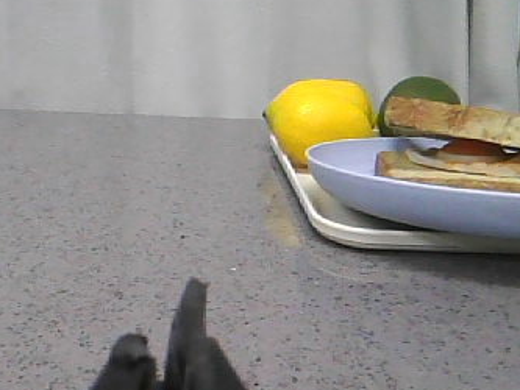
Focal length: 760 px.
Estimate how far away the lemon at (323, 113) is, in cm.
62.5
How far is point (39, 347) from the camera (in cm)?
33.1
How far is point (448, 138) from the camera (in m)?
0.490
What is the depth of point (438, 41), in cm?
75.9
